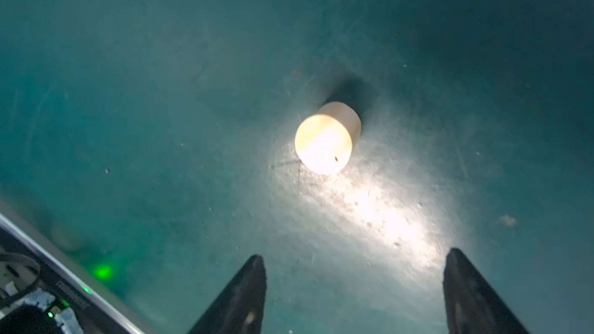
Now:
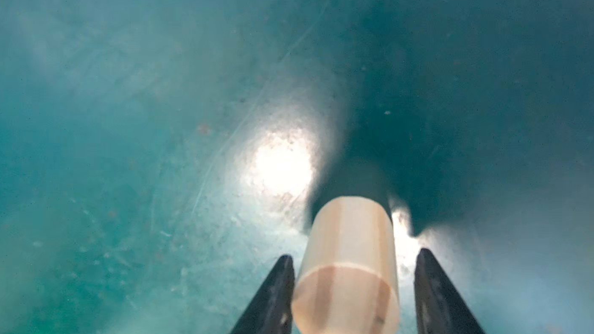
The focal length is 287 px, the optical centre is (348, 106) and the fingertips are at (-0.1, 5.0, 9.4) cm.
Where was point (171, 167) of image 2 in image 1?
[273, 96]
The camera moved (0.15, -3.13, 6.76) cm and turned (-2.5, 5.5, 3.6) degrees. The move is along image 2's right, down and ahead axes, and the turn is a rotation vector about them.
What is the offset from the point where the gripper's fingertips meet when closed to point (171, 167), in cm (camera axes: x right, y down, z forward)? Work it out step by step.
In image 1: (273, 96)
Lens distortion: small
Corrected for the turn = (273, 96) rotated by (2.5, -5.5, -3.6) degrees = (242, 89)
Disparity in y = 89 - 167 = -78 px
Pixels from centre = 89 - 106 = -17 px
Depth = (focal length * move down - pixels from centre * move ahead) / disparity = (287 * (-3.13) - (-17) * 6.76) / (-78) = (-898.31 - (-114.92)) / (-78) = -783.39 / (-78) = 10.0 cm
Right of the camera = (x - centre x) * depth / focal length = (171 - 348) * 10.0 / 287 = -6.2 cm
Down from the camera = (y - centre y) * depth / focal length = (167 - 106) * 10.0 / 287 = 2.1 cm
Offset = (right, down, depth) - fingertips = (-6.2, 2.1, 10.0) - (-0.1, 5.0, 9.4) = (-6.1, -2.9, 0.6) cm
Between the fingers? no
